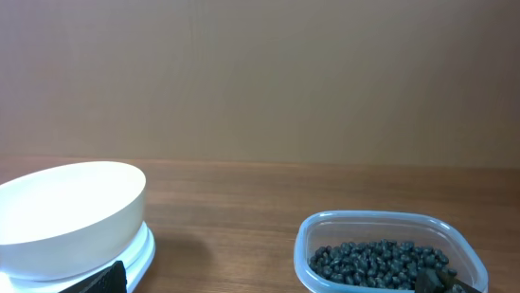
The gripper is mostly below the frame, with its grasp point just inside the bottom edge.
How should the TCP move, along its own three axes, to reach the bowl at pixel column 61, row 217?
Go 0.269 m left, 0.140 m down and 0.247 m forward.

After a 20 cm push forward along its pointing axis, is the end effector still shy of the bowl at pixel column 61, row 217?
yes

